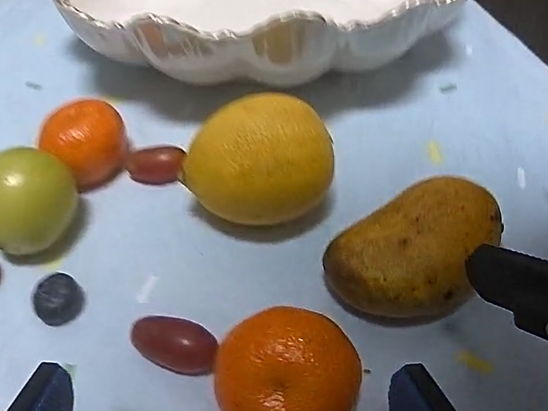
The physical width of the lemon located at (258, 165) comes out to 59mm.
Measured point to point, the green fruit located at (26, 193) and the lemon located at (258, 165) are 96mm apart.
